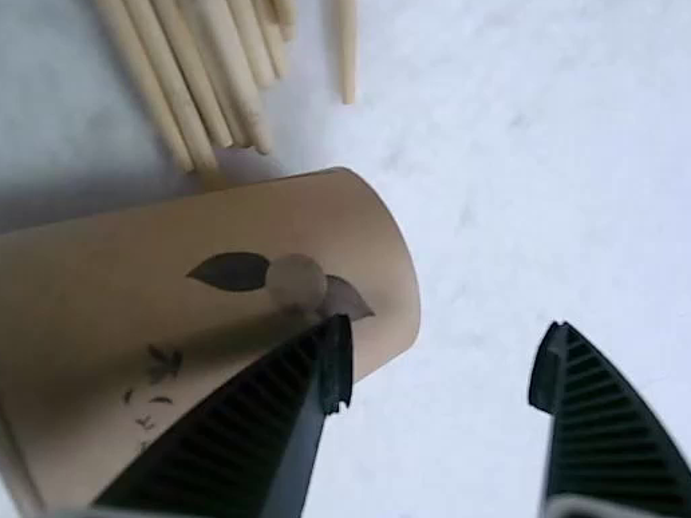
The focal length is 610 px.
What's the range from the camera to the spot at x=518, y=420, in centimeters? 26.3 centimeters
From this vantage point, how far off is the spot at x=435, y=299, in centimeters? 22.1 centimeters
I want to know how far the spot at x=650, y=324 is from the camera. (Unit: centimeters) 28.5 centimeters
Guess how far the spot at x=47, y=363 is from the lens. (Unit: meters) 0.106 meters
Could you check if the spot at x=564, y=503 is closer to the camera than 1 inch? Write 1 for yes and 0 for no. 0
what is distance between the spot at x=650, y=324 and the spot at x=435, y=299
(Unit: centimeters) 13.0 centimeters
